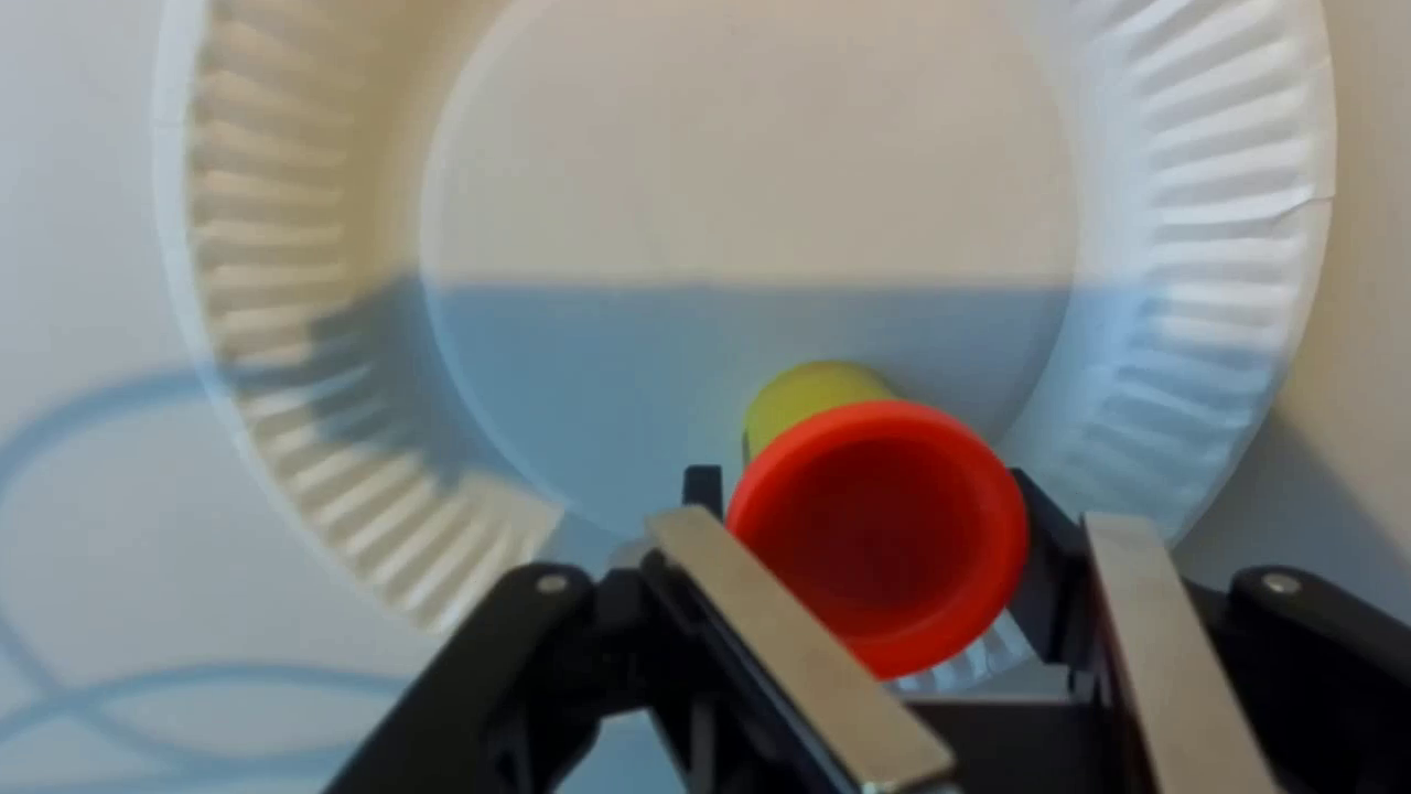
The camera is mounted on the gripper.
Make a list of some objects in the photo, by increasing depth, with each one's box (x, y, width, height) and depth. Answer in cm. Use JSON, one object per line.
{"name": "yellow-green object", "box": [744, 362, 153, 97], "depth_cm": 16.3}
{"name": "white paper plate", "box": [155, 0, 1180, 632], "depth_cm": 17.3}

